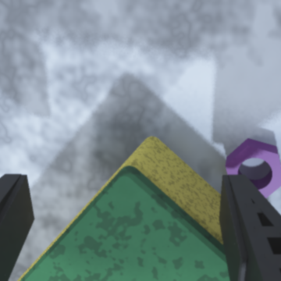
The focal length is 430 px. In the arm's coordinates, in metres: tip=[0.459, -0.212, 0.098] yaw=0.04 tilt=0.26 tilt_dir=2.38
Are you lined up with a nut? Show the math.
Nut: at (261, 152)
Where the gripper would land: (128, 193)
Gap right in the picture ~ 0.035 m
Gap up in the picture ~ 0.008 m
Picture right, in the arm's axes = (cos(yaw), sin(yaw)) = (cos(0.04), sin(0.04)) = (0.999, 0.040)
Picture up, in the arm's axes = (-sin(yaw), cos(yaw)) = (-0.040, 0.999)
Move = gap right * picture right + gap up * picture up = 0.035 * (0.999, 0.040) + 0.008 * (-0.040, 0.999) = (0.035, 0.009) m
Goal = tip + move = (0.459, -0.212) + (0.035, 0.009) = (0.494, -0.203) m
Distance to move = sqrt(0.035**2 + 0.009**2) = 0.036 m
Lined up (within 0.02 m)? 0.036 >= 0.02, so no
